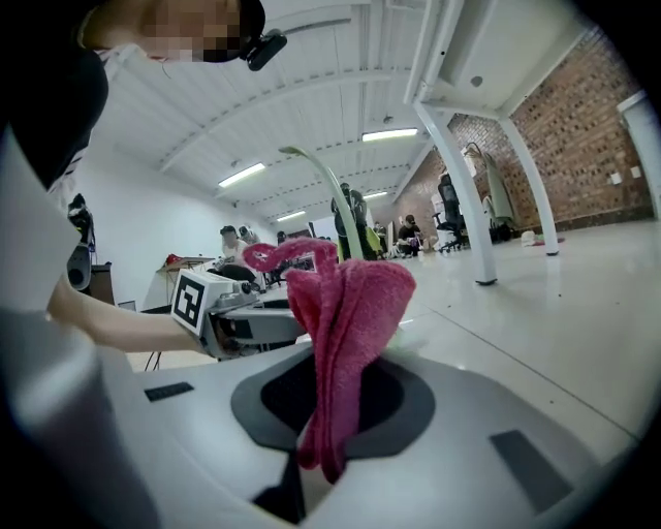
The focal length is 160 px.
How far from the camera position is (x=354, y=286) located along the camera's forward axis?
0.07 meters

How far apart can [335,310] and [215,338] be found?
155mm

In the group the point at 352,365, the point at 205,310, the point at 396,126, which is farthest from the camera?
the point at 396,126

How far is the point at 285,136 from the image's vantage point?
98.43 inches

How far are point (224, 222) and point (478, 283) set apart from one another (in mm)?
5012

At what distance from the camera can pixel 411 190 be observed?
4530mm

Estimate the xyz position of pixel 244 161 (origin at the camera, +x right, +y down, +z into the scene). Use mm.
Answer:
(-2017, -2274, 2812)

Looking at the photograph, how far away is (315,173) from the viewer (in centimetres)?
403.1

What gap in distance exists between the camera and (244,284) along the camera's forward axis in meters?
0.20

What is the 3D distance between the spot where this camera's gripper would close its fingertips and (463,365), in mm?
187

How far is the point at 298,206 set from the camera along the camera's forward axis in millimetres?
5867

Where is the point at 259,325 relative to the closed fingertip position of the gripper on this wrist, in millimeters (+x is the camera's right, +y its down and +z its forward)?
(-67, 8, 31)

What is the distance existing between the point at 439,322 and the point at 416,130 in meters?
3.69

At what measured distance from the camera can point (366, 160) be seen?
383.0 centimetres

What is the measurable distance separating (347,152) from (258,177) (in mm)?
2241

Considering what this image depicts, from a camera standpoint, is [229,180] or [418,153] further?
[418,153]

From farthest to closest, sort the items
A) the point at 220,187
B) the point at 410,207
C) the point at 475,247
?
the point at 410,207 → the point at 220,187 → the point at 475,247

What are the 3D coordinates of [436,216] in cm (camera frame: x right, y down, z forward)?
(158.9, -73.7, 212.3)

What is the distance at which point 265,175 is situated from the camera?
3334mm

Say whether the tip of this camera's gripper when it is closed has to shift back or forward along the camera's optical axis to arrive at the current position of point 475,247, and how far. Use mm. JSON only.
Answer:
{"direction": "forward", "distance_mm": 269}

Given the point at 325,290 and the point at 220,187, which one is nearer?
the point at 325,290

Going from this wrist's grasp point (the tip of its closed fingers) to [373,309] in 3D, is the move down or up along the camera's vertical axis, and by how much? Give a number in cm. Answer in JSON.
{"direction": "up", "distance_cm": 3.1}

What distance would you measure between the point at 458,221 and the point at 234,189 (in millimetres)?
4939

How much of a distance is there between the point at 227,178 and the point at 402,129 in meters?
3.68

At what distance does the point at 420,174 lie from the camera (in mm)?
3678

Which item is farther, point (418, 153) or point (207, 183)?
point (418, 153)

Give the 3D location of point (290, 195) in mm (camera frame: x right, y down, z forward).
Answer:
(-1494, -2305, 4928)
